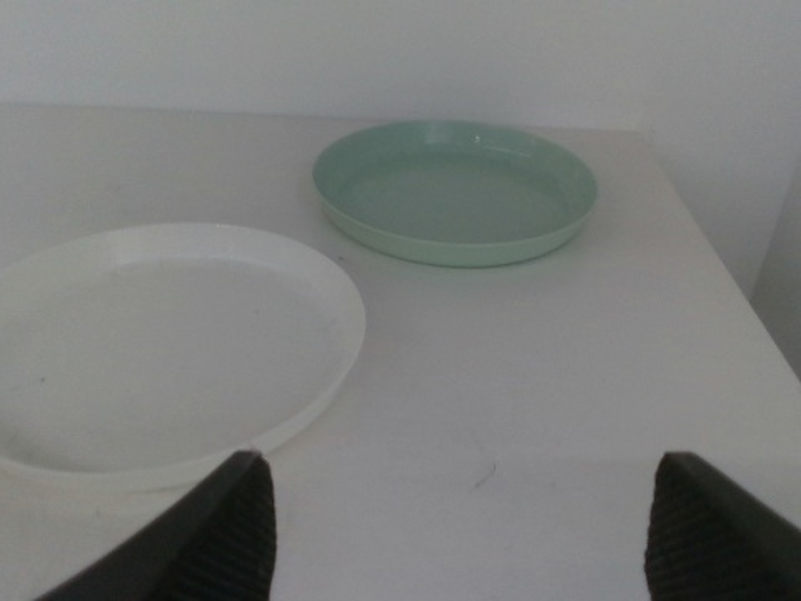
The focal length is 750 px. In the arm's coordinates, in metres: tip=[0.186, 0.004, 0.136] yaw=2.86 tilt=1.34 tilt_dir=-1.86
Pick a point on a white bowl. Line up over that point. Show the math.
White bowl: pixel (146, 353)
Where the gripper would land: below the image
Offset right in the image ≈ -0.137 m
Offset up in the image ≈ 0.209 m
Image right, in the arm's axes = (cos(yaw), sin(yaw)) = (cos(2.86), sin(2.86)) = (-0.961, 0.278)
Image up, in the arm's axes = (-sin(yaw), cos(yaw)) = (-0.278, -0.961)
Move = offset right × image right + offset up × image up = -0.137 × (-0.961, 0.278) + 0.209 × (-0.278, -0.961) = (0.074, -0.239) m
New position = tip + move = (0.186, 0.004) + (0.074, -0.239) = (0.260, -0.235) m
Distance to move = √(0.074² + (-0.239)²) = 0.250 m
Already lined up (within 0.02 m)? 0.250 ≥ 0.02, so no
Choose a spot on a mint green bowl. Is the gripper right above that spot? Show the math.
Mint green bowl: pixel (456, 187)
Where the gripper would land: below the image
Offset right in the image ≈ 0.019 m
Offset up in the image ≈ 0.410 m
Image right, in the arm's axes = (cos(yaw), sin(yaw)) = (cos(2.86), sin(2.86)) = (-0.961, 0.278)
Image up, in the arm's axes = (-sin(yaw), cos(yaw)) = (-0.278, -0.961)
Move = offset right × image right + offset up × image up = 0.019 × (-0.961, 0.278) + 0.410 × (-0.278, -0.961) = (-0.132, -0.389) m
New position = tip + move = (0.186, 0.004) + (-0.132, -0.389) = (0.054, -0.385) m
Distance to move = √((-0.132)² + (-0.389)²) = 0.411 m
Lined up (within 0.02 m)? 0.411 ≥ 0.02, so no
